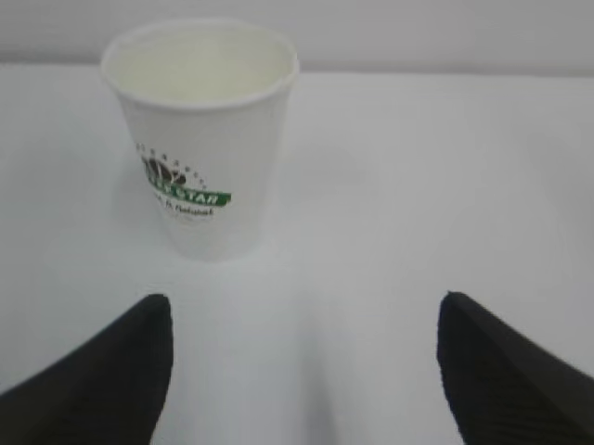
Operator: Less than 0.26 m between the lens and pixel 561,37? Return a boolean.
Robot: false
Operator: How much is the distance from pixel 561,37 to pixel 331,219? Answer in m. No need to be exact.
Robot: 0.36 m
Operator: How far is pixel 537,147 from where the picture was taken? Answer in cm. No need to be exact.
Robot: 38 cm
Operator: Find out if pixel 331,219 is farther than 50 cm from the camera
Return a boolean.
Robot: false
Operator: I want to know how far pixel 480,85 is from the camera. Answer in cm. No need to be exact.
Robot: 45 cm
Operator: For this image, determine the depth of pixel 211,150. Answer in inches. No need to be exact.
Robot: 8 in
